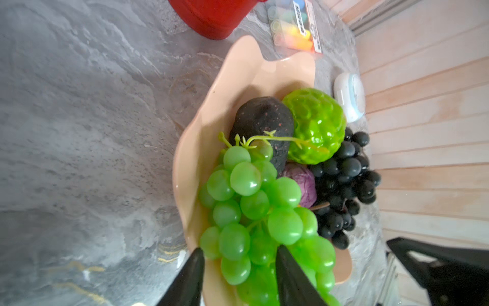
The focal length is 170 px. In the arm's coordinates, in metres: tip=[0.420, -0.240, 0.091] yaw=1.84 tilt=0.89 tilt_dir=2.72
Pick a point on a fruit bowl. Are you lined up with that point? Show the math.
Fruit bowl: at (250, 77)
Where the gripper would land if it went straight down: (237, 256)
Gap right in the picture ≈ 0.031 m
Gap up in the picture ≈ 0.125 m
Picture right, in the arm's axes = (cos(yaw), sin(yaw)) = (cos(1.84), sin(1.84)) = (-0.266, 0.964)
Picture up, in the arm's axes = (-sin(yaw), cos(yaw)) = (-0.964, -0.266)
Move = gap right × picture right + gap up × picture up = 0.031 × (-0.266, 0.964) + 0.125 × (-0.964, -0.266) = (-0.129, -0.003) m
Goal = tip + move = (0.420, -0.240) + (-0.129, -0.003) = (0.291, -0.243) m
Distance to move = √((-0.129)² + (-0.003)²) = 0.129 m
Lined up (within 0.02 m)? 0.129 ≥ 0.02, so no
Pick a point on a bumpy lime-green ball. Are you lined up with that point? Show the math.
Bumpy lime-green ball: at (320, 118)
Where the gripper would land if it went straight down: (237, 256)
Gap right in the picture ≈ 0.089 m
Gap up in the picture ≈ 0.094 m
Picture right, in the arm's axes = (cos(yaw), sin(yaw)) = (cos(1.84), sin(1.84)) = (-0.266, 0.964)
Picture up, in the arm's axes = (-sin(yaw), cos(yaw)) = (-0.964, -0.266)
Move = gap right × picture right + gap up × picture up = 0.089 × (-0.266, 0.964) + 0.094 × (-0.964, -0.266) = (-0.114, 0.061) m
Goal = tip + move = (0.420, -0.240) + (-0.114, 0.061) = (0.306, -0.179) m
Distance to move = √((-0.114)² + 0.061²) = 0.129 m
Lined up (within 0.02 m)? 0.129 ≥ 0.02, so no
